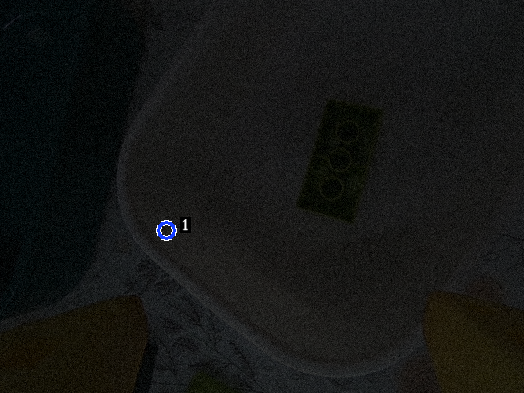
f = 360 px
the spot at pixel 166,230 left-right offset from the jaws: left: 0.06m
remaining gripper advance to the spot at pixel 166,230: 0.08m
